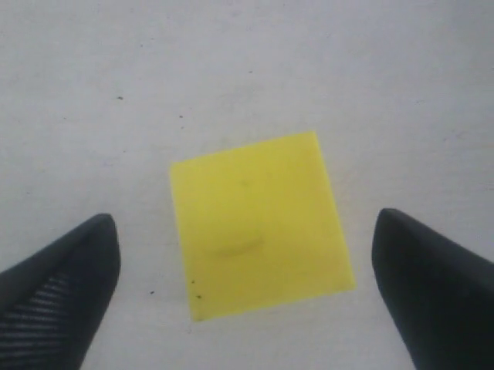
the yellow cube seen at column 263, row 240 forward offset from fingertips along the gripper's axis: 20 millimeters
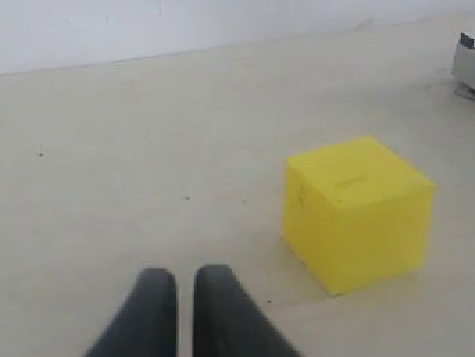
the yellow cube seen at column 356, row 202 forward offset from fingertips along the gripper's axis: 227 millimeters
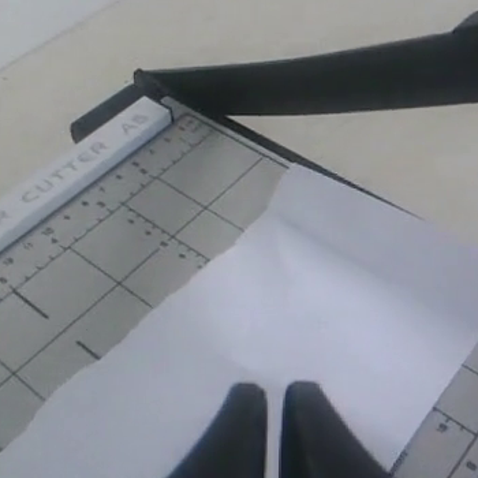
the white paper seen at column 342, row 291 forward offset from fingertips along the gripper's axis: 130 millimeters
